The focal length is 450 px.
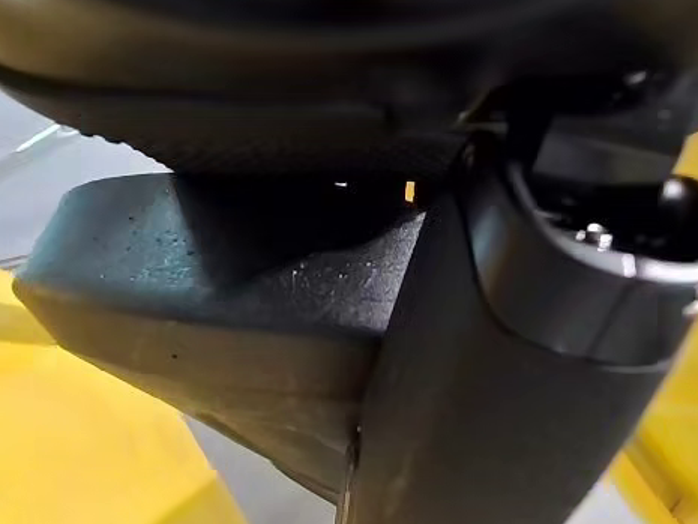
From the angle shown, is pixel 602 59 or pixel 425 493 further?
pixel 425 493

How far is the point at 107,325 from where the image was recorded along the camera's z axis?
8.0 cm

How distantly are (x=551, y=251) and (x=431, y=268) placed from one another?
0.63 inches

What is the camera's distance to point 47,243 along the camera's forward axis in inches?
3.53

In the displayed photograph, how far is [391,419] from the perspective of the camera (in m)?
0.069

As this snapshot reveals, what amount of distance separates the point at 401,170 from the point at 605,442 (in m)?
0.047

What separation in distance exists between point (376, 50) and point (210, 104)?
0.073 feet

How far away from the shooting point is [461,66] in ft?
0.163

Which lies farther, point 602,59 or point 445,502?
point 445,502

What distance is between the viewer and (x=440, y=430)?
0.064m

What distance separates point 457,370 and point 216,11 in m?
0.051

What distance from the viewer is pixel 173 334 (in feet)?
0.247

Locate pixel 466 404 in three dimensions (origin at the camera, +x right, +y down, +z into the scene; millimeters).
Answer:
(16, 19, 61)

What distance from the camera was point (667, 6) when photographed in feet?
0.145

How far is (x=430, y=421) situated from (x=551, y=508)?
0.023 meters

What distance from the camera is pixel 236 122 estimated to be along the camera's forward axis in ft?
0.198

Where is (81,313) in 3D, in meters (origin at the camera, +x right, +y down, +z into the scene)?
(-0.048, 0.009, 0.081)

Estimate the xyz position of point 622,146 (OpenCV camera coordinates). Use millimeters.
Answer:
(32, -13, 54)

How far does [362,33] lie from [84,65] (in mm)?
34

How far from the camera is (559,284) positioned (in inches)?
2.04
